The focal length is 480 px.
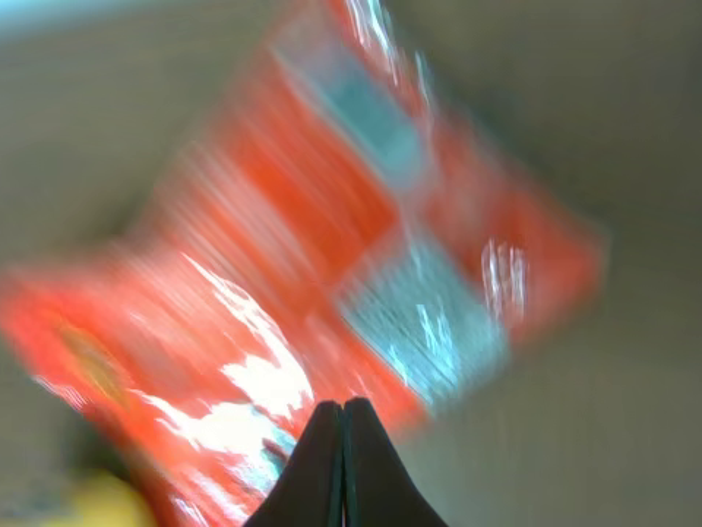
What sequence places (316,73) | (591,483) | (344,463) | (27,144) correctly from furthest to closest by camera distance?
(27,144)
(316,73)
(591,483)
(344,463)

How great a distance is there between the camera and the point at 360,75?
0.173 m

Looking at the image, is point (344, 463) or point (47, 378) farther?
point (47, 378)

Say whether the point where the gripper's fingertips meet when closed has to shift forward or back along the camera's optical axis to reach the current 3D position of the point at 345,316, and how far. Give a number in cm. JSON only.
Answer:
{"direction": "forward", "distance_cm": 7.3}

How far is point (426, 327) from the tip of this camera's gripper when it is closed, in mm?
75

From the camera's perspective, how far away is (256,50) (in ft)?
0.595

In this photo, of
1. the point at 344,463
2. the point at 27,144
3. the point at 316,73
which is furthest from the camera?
the point at 27,144

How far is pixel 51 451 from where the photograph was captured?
185 millimetres

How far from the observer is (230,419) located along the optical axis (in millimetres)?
172

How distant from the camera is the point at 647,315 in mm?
151

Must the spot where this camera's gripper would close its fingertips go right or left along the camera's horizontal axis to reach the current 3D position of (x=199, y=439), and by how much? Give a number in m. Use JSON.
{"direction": "left", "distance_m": 0.053}

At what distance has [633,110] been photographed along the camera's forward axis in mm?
156

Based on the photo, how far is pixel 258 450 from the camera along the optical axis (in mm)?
170

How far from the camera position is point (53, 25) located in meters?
0.200

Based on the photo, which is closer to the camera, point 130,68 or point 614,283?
point 614,283

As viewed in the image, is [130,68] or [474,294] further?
[130,68]

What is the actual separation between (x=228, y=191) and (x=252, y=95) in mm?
38

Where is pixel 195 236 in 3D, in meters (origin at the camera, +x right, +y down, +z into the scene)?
(-0.060, -0.010, 0.180)

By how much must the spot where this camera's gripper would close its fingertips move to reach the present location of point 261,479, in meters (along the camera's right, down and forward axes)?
(-0.029, 0.043, 0.074)

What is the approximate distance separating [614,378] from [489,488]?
5.3 centimetres

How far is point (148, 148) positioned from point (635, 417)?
0.198m

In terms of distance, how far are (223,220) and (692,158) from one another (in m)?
0.160

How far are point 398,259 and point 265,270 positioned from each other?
0.049 metres

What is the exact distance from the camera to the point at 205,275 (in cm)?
17.8

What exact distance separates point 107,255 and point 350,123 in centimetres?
10.9

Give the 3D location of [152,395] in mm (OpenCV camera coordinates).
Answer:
(-76, 50, 178)

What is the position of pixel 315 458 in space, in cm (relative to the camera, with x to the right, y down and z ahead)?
(-0.5, 2.9, 7.1)
